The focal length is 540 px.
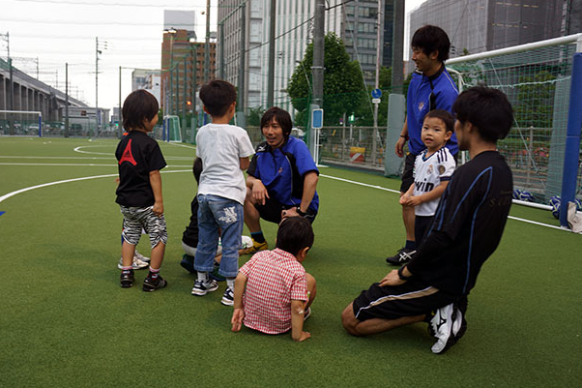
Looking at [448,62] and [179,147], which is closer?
[448,62]

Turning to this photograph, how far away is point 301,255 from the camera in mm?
2877

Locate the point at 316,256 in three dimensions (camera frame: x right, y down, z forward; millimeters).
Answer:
(226, 554, 4740)

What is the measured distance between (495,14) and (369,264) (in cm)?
2843

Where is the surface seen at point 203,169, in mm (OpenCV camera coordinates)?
(-563, -156, 3459)

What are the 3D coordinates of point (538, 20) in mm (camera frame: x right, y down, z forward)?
(12558, -8799, 27461)

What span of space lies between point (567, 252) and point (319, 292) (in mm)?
2855

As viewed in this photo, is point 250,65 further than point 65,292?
Yes

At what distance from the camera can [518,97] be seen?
388 inches

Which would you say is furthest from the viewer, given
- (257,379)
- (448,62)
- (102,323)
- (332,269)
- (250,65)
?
(250,65)

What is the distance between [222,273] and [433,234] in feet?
4.80

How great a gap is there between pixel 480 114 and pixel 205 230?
6.13 ft

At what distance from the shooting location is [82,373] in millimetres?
2349

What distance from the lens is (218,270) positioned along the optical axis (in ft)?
12.9

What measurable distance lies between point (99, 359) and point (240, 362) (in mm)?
658

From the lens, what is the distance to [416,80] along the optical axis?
441 cm

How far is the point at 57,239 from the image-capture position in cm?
507

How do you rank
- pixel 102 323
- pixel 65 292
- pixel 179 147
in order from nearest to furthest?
pixel 102 323, pixel 65 292, pixel 179 147

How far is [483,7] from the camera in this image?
2970cm

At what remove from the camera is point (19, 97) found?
79.5m

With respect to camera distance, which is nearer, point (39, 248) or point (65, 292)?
point (65, 292)

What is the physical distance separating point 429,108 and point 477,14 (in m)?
29.4

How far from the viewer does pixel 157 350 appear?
2628 mm
